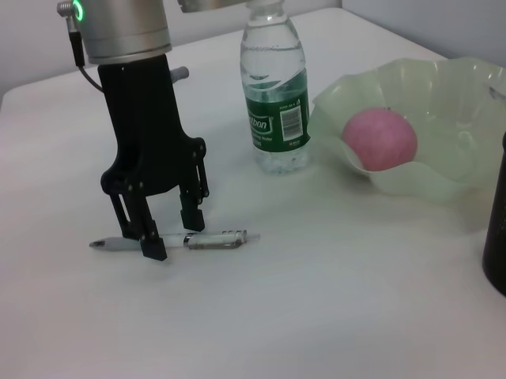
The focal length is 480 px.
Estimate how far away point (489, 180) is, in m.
0.42
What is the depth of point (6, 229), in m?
0.47
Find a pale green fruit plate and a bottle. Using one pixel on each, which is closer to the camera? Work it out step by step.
Pale green fruit plate: at (451, 88), depth ≈ 49.7 cm
Bottle: at (273, 95), depth ≈ 42.5 cm
Comparison: 42.5 < 49.7
Closer to the camera: bottle
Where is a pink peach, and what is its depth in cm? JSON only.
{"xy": [379, 140], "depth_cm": 41.5}
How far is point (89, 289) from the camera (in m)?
0.39
